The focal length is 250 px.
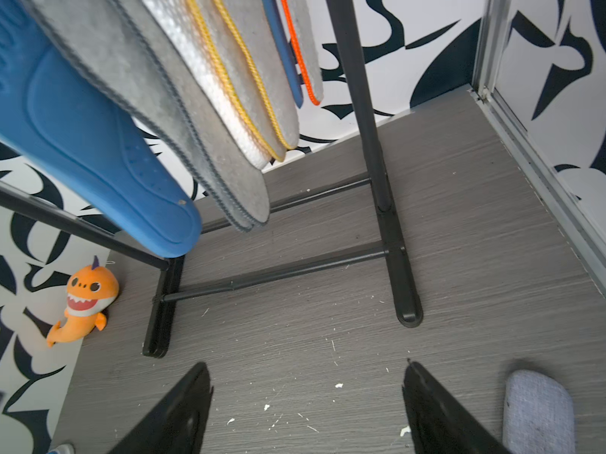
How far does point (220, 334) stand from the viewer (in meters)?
0.545

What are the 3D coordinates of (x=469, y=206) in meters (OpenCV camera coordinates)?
(0.294, -0.034, 0.440)

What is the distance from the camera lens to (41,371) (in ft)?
2.244

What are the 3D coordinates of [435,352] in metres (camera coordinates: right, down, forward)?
(0.197, 0.175, 0.370)

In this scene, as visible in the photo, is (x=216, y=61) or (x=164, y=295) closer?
(x=216, y=61)

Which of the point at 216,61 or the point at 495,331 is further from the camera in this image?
the point at 495,331

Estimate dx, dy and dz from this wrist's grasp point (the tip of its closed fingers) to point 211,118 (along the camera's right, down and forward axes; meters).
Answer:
(-0.066, -0.121, 0.083)

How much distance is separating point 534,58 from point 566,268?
0.335 metres

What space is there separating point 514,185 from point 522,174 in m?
0.023

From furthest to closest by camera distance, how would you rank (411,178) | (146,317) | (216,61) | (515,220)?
(146,317) → (411,178) → (515,220) → (216,61)

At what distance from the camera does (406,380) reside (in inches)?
3.62

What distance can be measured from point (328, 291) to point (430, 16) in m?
0.520

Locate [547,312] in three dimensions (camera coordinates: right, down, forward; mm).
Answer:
(336, 110, 337)

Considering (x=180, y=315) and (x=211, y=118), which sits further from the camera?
(x=180, y=315)

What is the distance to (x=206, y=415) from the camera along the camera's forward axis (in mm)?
70

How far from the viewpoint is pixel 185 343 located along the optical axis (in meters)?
0.573

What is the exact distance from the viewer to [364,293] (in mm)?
450

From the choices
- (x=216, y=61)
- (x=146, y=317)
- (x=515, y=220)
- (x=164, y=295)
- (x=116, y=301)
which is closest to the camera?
(x=216, y=61)

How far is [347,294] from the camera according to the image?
18.24 inches

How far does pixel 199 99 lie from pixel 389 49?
1.623 ft

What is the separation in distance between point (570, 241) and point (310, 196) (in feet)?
1.449

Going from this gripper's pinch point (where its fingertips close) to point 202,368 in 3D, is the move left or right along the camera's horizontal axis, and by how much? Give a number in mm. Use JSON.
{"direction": "left", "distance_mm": 37}

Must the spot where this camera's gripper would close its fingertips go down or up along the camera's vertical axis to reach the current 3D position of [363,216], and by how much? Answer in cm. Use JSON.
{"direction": "up", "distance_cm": 7.0}

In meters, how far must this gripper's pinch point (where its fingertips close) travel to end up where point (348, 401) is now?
0.364

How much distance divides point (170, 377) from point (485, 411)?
575 mm

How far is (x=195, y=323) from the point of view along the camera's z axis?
0.585 m

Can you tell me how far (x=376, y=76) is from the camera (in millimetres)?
552
